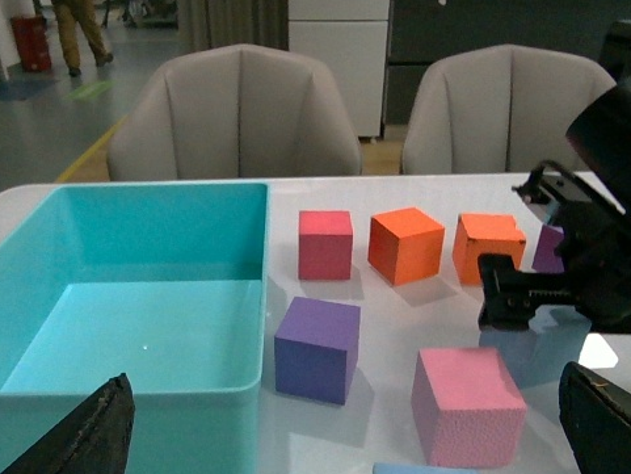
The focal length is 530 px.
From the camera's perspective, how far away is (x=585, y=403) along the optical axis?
0.306 ft

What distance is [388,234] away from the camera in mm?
571

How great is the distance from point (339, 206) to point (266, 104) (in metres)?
0.360

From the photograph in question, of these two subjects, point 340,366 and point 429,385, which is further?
point 340,366

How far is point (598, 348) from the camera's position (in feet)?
1.611

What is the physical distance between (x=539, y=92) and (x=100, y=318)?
92.6cm

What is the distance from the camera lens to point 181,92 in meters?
1.020

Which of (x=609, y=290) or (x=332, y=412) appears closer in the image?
(x=609, y=290)

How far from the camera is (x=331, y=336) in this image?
406 mm

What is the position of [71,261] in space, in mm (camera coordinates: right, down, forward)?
(-278, 28, 578)

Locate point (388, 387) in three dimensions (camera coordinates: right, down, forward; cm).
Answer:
(6.2, 12.9, 44.7)

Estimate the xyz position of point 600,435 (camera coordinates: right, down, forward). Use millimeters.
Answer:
(48, 33, 89)

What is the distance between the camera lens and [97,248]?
596 millimetres

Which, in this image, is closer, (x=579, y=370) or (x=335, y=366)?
(x=579, y=370)

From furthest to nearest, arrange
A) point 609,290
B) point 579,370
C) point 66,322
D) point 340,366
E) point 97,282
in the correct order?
point 97,282
point 66,322
point 340,366
point 609,290
point 579,370

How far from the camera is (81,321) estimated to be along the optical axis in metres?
0.518

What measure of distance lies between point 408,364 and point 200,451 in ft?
0.714

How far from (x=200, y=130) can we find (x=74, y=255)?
51.2cm

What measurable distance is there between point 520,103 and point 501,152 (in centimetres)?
10.2

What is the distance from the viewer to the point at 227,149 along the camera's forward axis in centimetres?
105.7

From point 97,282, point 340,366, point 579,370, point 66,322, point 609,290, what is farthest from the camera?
point 97,282

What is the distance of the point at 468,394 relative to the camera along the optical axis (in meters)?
0.354

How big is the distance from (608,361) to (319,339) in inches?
10.63
